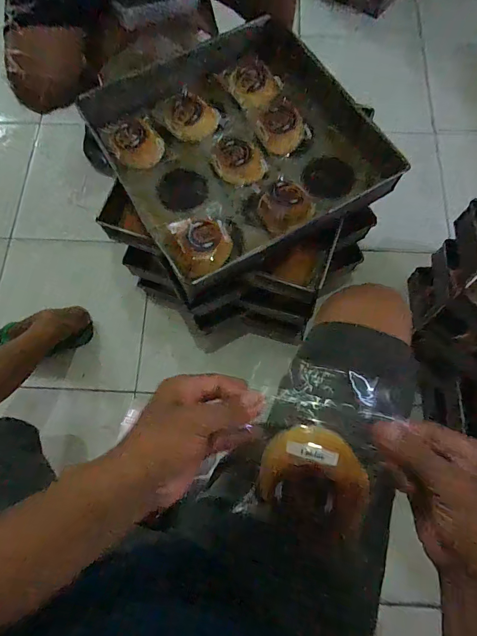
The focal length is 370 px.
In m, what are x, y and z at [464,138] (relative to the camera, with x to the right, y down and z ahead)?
(0.905, -0.718, 1.488)

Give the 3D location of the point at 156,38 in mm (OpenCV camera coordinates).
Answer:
(-168, -572, 759)

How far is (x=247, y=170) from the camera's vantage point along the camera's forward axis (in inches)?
25.43

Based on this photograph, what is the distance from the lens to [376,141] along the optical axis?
0.631 m

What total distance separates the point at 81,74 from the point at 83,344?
602mm

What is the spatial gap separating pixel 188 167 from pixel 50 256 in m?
0.580

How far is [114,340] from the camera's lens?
0.957m

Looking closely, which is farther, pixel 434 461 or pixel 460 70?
pixel 460 70

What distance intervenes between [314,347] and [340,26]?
5.046 feet

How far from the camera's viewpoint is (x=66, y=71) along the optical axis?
73.7cm

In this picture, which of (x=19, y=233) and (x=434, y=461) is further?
(x=19, y=233)

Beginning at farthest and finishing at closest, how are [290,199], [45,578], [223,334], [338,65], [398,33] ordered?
1. [338,65]
2. [398,33]
3. [223,334]
4. [290,199]
5. [45,578]

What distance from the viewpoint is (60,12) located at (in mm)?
679

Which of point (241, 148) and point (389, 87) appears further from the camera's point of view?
point (389, 87)

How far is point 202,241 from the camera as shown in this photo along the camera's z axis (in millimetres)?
593

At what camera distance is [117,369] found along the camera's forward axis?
3.084 feet

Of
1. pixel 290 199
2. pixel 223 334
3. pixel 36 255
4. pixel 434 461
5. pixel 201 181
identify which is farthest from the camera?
pixel 36 255

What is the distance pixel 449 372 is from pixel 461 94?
1331 mm

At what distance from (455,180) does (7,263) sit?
1.670 meters

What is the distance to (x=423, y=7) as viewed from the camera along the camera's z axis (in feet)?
4.725

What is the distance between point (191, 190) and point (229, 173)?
79mm

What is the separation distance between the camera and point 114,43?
0.741 meters

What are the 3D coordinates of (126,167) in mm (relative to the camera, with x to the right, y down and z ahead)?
(-198, -266, 655)
